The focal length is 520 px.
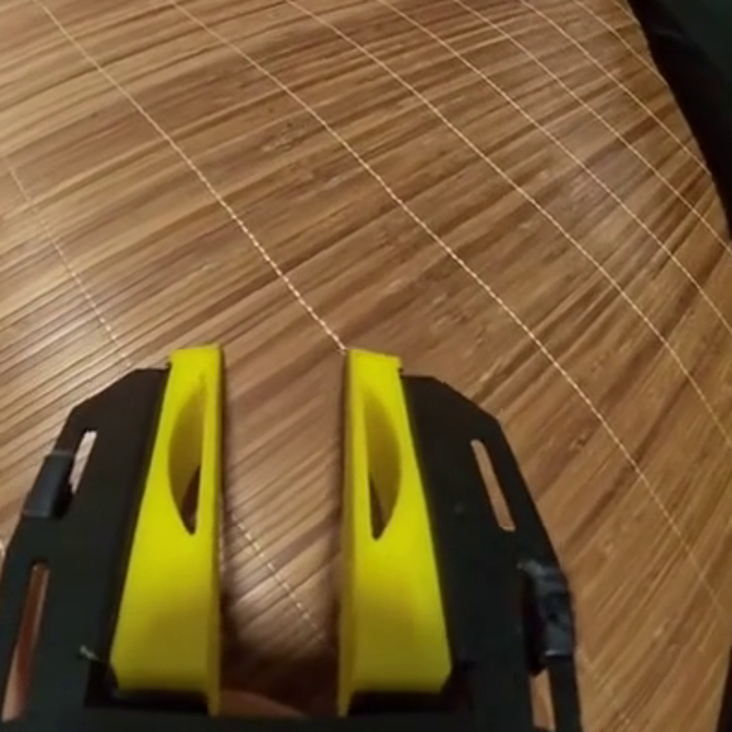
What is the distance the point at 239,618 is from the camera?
0.725ft

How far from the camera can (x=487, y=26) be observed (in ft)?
1.56

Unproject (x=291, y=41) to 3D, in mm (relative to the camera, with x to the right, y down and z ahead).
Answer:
(-55, -279, 396)

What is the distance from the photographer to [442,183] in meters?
0.36

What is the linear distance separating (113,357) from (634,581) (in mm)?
328

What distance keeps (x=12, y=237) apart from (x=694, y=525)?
1.567 ft

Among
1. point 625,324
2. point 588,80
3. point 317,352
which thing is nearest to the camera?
point 317,352

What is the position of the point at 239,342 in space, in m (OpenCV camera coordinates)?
(-0.068, -0.013, 0.276)

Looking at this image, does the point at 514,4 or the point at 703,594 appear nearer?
the point at 703,594

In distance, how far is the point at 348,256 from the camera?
31.6 centimetres

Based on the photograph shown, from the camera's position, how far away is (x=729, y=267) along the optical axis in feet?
1.40

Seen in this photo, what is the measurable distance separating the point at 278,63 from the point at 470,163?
0.17 metres

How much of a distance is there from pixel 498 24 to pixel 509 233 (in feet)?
0.98

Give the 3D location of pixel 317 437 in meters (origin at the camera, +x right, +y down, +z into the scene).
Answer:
(-0.025, 0.037, 0.267)

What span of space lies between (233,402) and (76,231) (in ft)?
0.48

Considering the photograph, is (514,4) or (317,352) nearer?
(317,352)

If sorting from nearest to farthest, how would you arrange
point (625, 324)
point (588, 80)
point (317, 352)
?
1. point (317, 352)
2. point (625, 324)
3. point (588, 80)

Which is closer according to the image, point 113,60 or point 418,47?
point 113,60

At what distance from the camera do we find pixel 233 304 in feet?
0.94

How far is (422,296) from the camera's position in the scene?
318mm

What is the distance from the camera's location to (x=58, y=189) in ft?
0.94

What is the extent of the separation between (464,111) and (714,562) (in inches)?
15.18

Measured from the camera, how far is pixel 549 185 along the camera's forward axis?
391 millimetres
